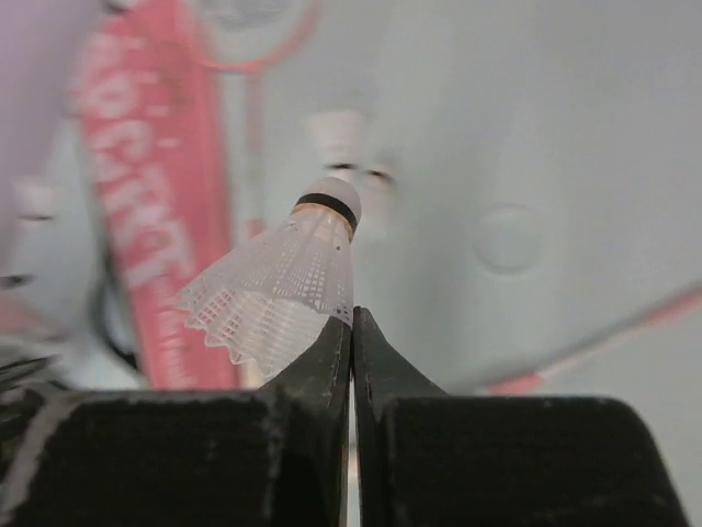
Is the white shuttlecock seen at (287,280) farther from the camera than point (656,94), or is it the other way around? Tell me briefly. Answer: Probably point (656,94).
I'm wondering how far point (429,160) is from the white shuttlecock seen at (287,280). In inches, please. Tell me briefly. Answer: 14.0 inches or so.
Is it more than 38 inches from the camera to point (310,85)? Reply YES or NO. Answer: NO
Which is the more faraway one, point (582,455) or point (569,18)? Answer in a sentence. Answer: Point (569,18) is further away.
What's the z-distance of point (568,22) from the camera? In inches, please. Tell me briefly. Answer: Close to 17.2 inches.
Determine whether point (429,160) is located at a distance greater than 8 inches from the camera. Reply YES or NO. Answer: YES
